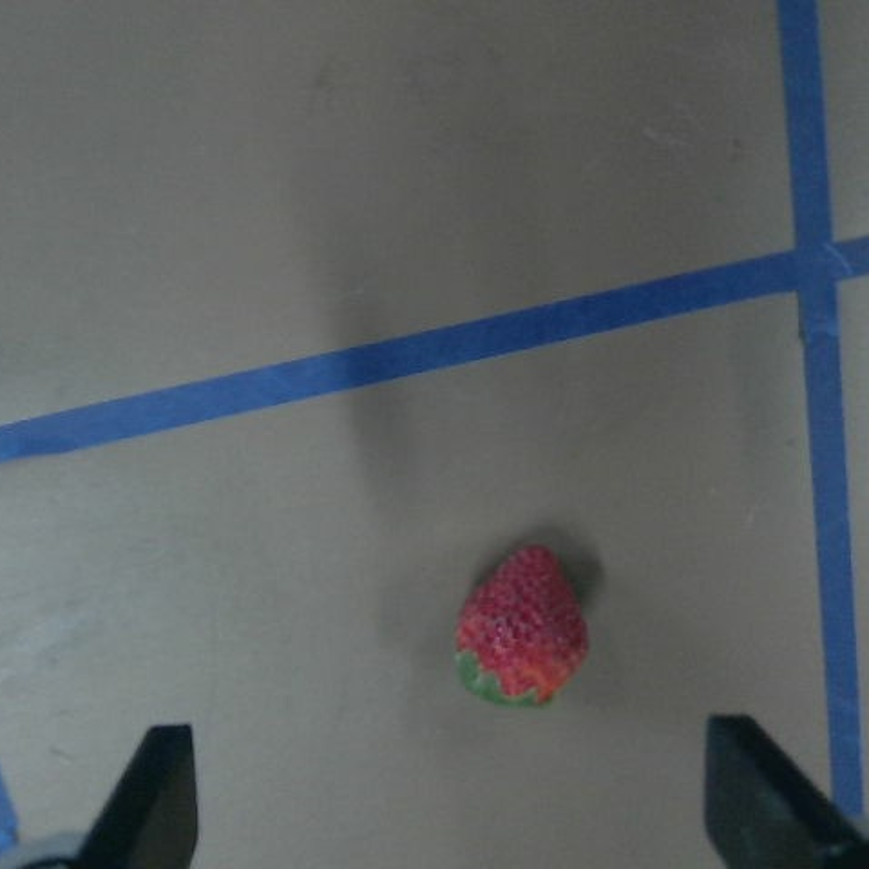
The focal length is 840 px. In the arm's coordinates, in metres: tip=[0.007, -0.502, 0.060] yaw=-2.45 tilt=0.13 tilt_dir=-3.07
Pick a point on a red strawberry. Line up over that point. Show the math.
Red strawberry: at (520, 638)
Where the gripper would land: (405, 616)
Gap right in the image ≈ 0.025 m
Gap up in the image ≈ 0.003 m
Image right, in the arm's axes = (cos(yaw), sin(yaw)) = (cos(-2.45), sin(-2.45)) = (-0.770, -0.638)
Image up, in the arm's axes = (-sin(yaw), cos(yaw)) = (0.638, -0.770)
Move = gap right · image right + gap up · image up = 0.025 · (-0.770, -0.638) + 0.003 · (0.638, -0.770) = (-0.017, -0.018) m
New position = tip + move = (0.007, -0.502) + (-0.017, -0.018) = (-0.010, -0.520) m
Length of the move = √((-0.017)² + (-0.018)²) = 0.025 m
Lined up to begin with (within 0.02 m)? 0.025 ≥ 0.02, so no
